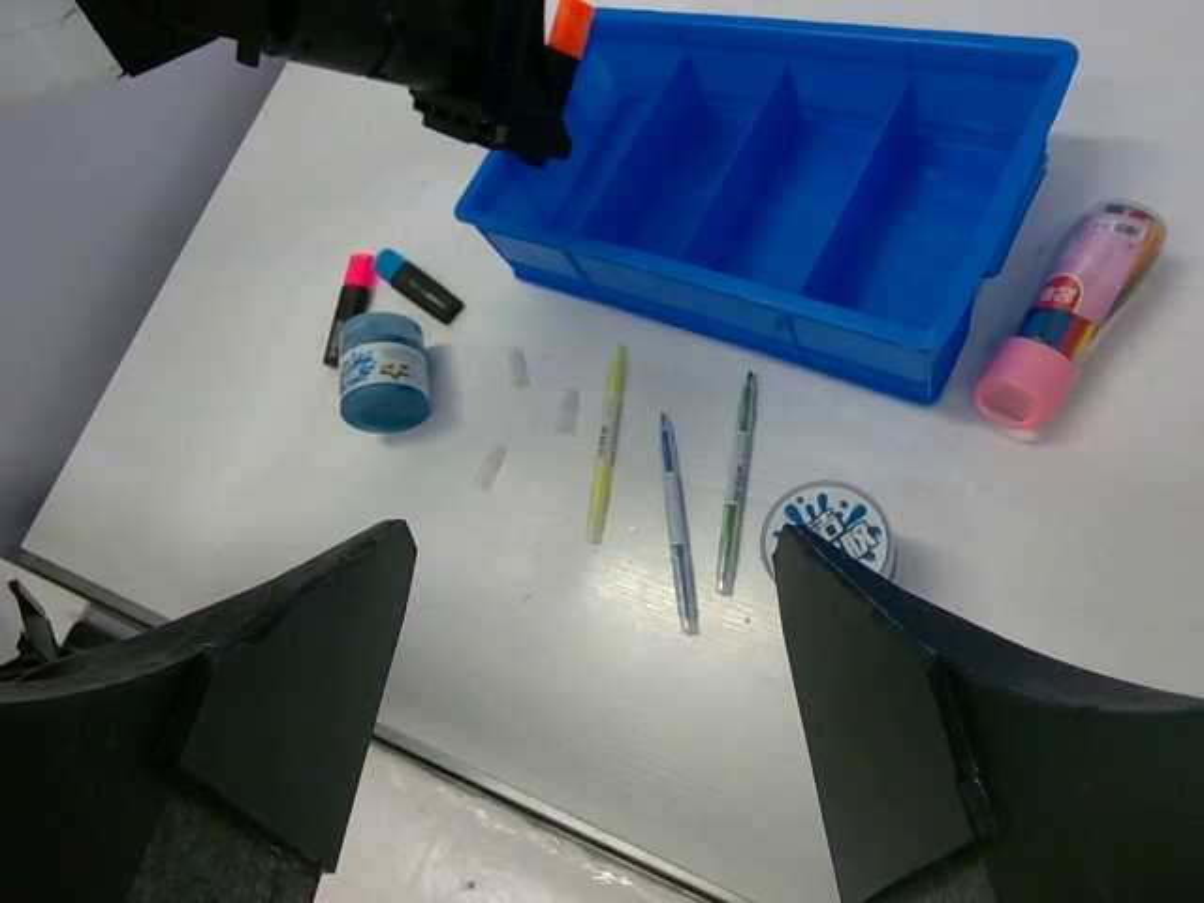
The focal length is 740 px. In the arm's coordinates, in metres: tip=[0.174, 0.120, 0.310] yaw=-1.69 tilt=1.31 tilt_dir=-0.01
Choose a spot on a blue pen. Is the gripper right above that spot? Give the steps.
Blue pen: pixel (674, 503)
Spot straight below the gripper: (820, 684)
Gap right in the picture: about -0.079 m
Gap up in the picture: about 0.112 m
Picture right, in the arm's axes = (cos(yaw), sin(yaw)) = (cos(-1.69), sin(-1.69)) = (-0.119, -0.993)
Picture up, in the arm's axes = (-sin(yaw), cos(yaw)) = (0.993, -0.119)
Move = gap right * picture right + gap up * picture up = -0.079 * (-0.119, -0.993) + 0.112 * (0.993, -0.119) = (0.121, 0.065) m
New position = tip + move = (0.174, 0.120) + (0.121, 0.065) = (0.295, 0.185) m
Distance to move = sqrt(0.121^2 + 0.065^2) = 0.137 m
Lined up (within 0.02 m)? 0.137 >= 0.02, so no
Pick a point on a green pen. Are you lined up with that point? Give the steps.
Green pen: pixel (742, 456)
Spot straight below the gripper: (820, 684)
Gap right in the picture: about -0.034 m
Gap up in the picture: about 0.137 m
Picture right, in the arm's axes = (cos(yaw), sin(yaw)) = (cos(-1.69), sin(-1.69)) = (-0.119, -0.993)
Picture up, in the arm's axes = (-sin(yaw), cos(yaw)) = (0.993, -0.119)
Move = gap right * picture right + gap up * picture up = -0.034 * (-0.119, -0.993) + 0.137 * (0.993, -0.119) = (0.140, 0.017) m
New position = tip + move = (0.174, 0.120) + (0.140, 0.017) = (0.314, 0.137) m
Distance to move = sqrt(0.140^2 + 0.017^2) = 0.141 m
Lined up (within 0.02 m)? 0.141 >= 0.02, so no
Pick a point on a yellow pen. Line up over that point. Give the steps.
Yellow pen: pixel (608, 437)
Spot straight below the gripper: (820, 684)
Gap right in the picture: about -0.123 m
Gap up in the picture: about 0.164 m
Picture right, in the arm's axes = (cos(yaw), sin(yaw)) = (cos(-1.69), sin(-1.69)) = (-0.119, -0.993)
Picture up, in the arm's axes = (-sin(yaw), cos(yaw)) = (0.993, -0.119)
Move = gap right * picture right + gap up * picture up = -0.123 * (-0.119, -0.993) + 0.164 * (0.993, -0.119) = (0.177, 0.103) m
New position = tip + move = (0.174, 0.120) + (0.177, 0.103) = (0.351, 0.223) m
Distance to move = sqrt(0.177^2 + 0.103^2) = 0.205 m
Lined up to begin with (within 0.02 m)? 0.205 >= 0.02, so no
